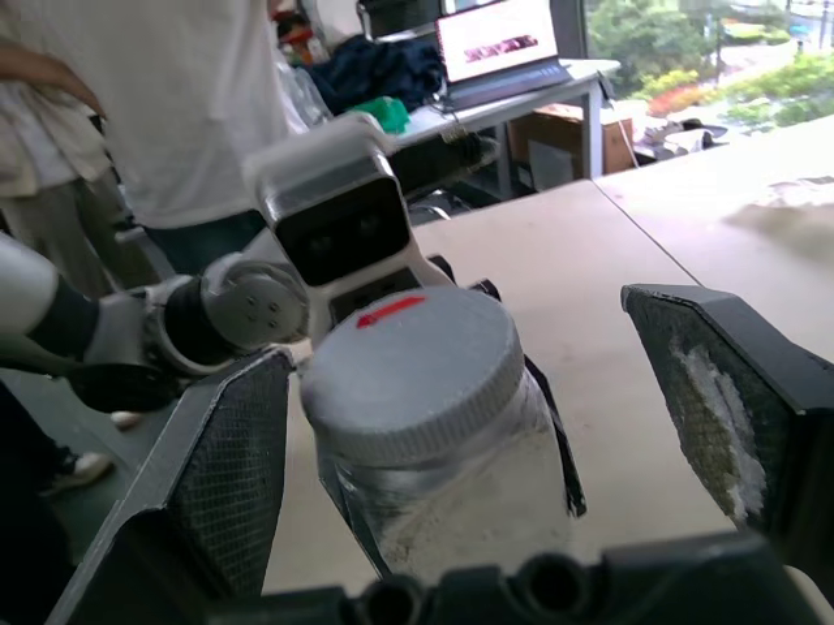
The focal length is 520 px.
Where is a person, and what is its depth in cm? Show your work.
Location: (158, 106)
Edges: (106, 135), (270, 25)
Apparent size = sqrt((270 - 106)^2 + (135 - 25)^2) = 197 px
Actual size: about 36.1 cm
Distance from the camera = focal length * actual size / apparent size = 520 * 36.1 / 197 = 95.3 cm
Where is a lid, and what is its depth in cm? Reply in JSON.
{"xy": [409, 371], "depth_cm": 9.4}
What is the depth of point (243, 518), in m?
0.07
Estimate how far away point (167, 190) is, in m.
0.95
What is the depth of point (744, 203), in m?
0.52
